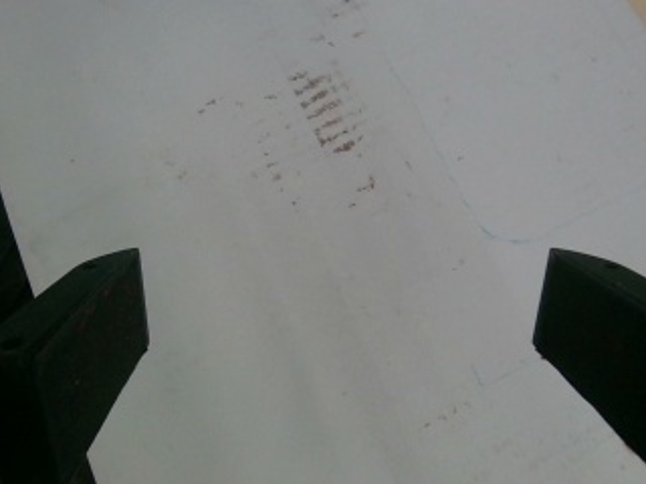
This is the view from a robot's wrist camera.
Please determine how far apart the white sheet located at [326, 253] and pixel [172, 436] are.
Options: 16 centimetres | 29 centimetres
16 centimetres

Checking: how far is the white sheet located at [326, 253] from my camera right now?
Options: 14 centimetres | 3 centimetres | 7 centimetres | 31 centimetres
31 centimetres

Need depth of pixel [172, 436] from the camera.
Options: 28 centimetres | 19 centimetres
28 centimetres

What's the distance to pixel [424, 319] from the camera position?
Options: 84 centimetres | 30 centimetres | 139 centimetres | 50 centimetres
30 centimetres

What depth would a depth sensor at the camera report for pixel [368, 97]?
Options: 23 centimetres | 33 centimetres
33 centimetres

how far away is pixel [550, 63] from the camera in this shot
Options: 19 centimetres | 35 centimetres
35 centimetres

